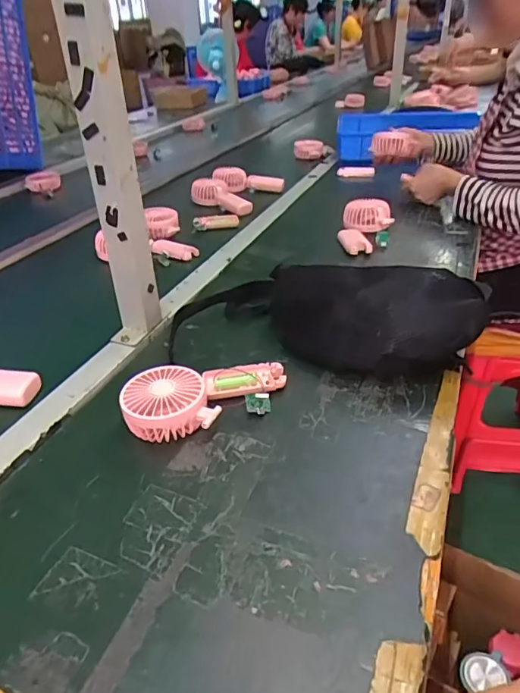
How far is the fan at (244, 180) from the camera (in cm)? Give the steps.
Opposite edges: (212, 174), (282, 191)
Actual size ≈ 17.5 cm
Apparent size = sqrt((282 - 212)^2 + (191 - 174)^2) = 72 px
Focal length ≈ 500 px
Depth = focal length * actual size / apparent size = 500 * 17.5 / 72 = 121.5 cm
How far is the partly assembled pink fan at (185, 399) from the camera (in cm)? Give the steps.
Opposite edges: (122, 416), (284, 369)
Actual size ≈ 18.4 cm
Apparent size = sqrt((284 - 122)^2 + (416 - 369)^2) = 169 px
Depth = focal length * actual size / apparent size = 500 * 18.4 / 169 = 54.4 cm
